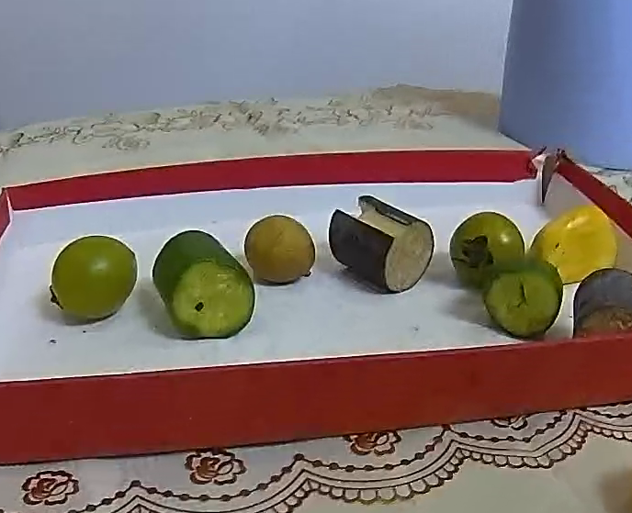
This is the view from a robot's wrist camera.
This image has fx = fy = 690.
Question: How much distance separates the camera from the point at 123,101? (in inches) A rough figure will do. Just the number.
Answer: 49

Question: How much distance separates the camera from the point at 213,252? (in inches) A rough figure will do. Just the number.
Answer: 10

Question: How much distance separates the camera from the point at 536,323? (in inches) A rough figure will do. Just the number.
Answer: 11

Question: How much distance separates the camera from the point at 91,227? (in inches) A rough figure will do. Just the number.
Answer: 14

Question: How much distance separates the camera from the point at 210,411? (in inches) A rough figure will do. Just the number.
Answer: 8

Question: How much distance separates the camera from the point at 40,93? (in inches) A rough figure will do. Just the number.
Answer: 49

